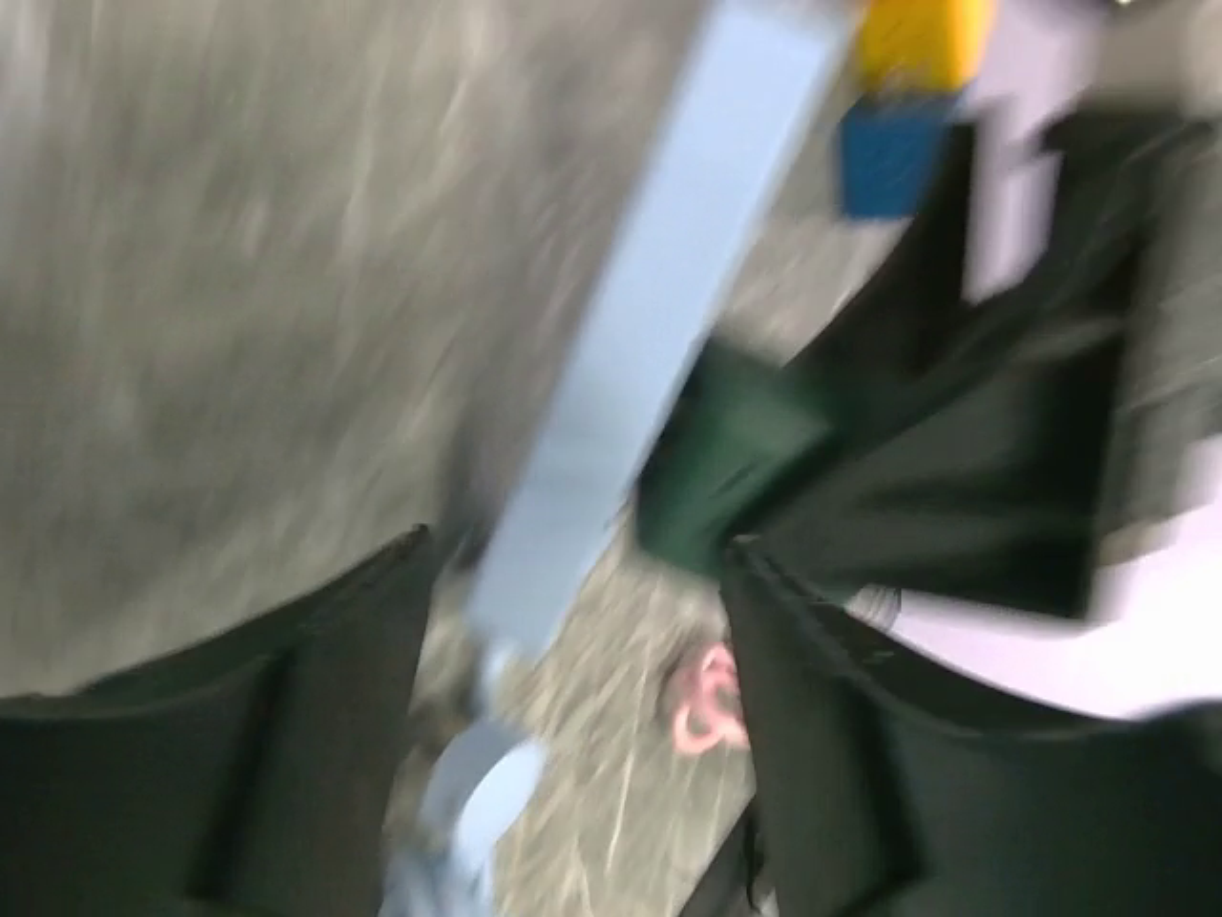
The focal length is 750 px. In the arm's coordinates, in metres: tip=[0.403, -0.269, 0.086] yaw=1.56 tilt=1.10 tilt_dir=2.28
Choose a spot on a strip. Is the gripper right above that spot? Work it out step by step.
Strip: pixel (631, 363)
Going straight down, the gripper lands at: (343, 489)
Offset right in the picture ≈ 0.031 m
Offset up in the picture ≈ 0.034 m
Picture right, in the arm's axes = (cos(yaw), sin(yaw)) = (cos(1.56), sin(1.56)) = (0.011, 1.000)
Picture up, in the arm's axes = (-sin(yaw), cos(yaw)) = (-1.000, 0.011)
Move = offset right · picture right + offset up · picture up = 0.031 · (0.011, 1.000) + 0.034 · (-1.000, 0.011) = (-0.034, 0.031) m
Target = tip + move = (0.403, -0.269) + (-0.034, 0.031) = (0.369, -0.238) m
Length of the move = √((-0.034)² + 0.031²) = 0.046 m
Lined up (within 0.02 m)? 0.046 ≥ 0.02, so no
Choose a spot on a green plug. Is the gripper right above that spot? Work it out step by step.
Green plug: pixel (736, 459)
Going straight down, the gripper lands at: (343, 489)
Offset right in the picture ≈ 0.043 m
Offset up in the picture ≈ 0.012 m
Picture right, in the arm's axes = (cos(yaw), sin(yaw)) = (cos(1.56), sin(1.56)) = (0.011, 1.000)
Picture up, in the arm's axes = (-sin(yaw), cos(yaw)) = (-1.000, 0.011)
Move = offset right · picture right + offset up · picture up = 0.043 · (0.011, 1.000) + 0.012 · (-1.000, 0.011) = (-0.012, 0.043) m
Target = tip + move = (0.403, -0.269) + (-0.012, 0.043) = (0.391, -0.226) m
Length of the move = √((-0.012)² + 0.043²) = 0.045 m
Lined up (within 0.02 m)? 0.045 ≥ 0.02, so no
